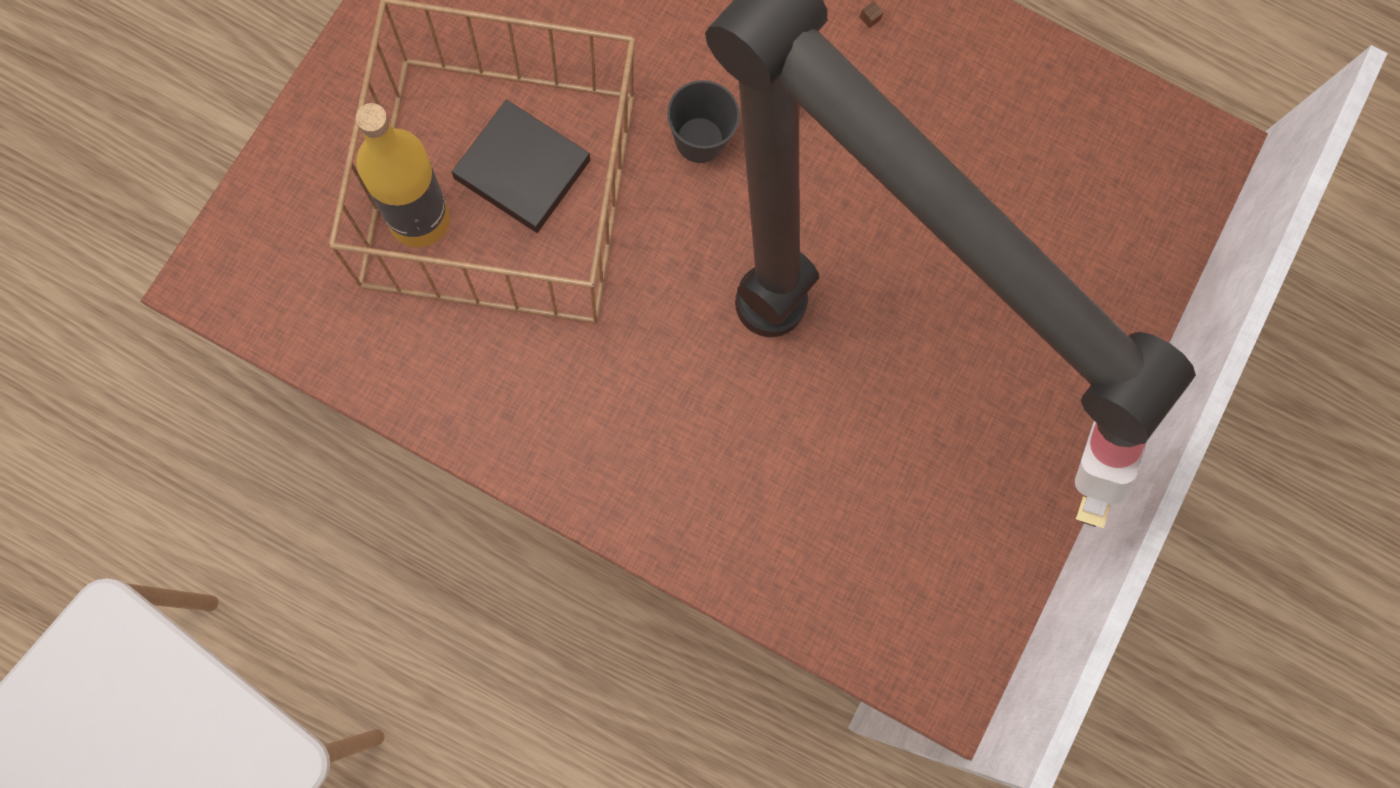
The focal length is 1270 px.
**5.6 ft: is pixel (865,148) farther than that from the camera?**
no

**I want to know how far the box at (521,166) is from the camera.**
about 5.1 ft

**camera to the cube at (871,14) distance pls**
about 5.3 ft

**farther from camera: the cup at (702,119) or the bottle at (400,180)?**
the cup

**How far off is pixel (808,154) from whoever took this picture?**
about 5.3 ft

**Compute the depth of pixel (364,199) in camera coordinates.**
about 5.1 ft

**Checking: how far is pixel (1015,637) from my camera right now?**
about 4.9 ft

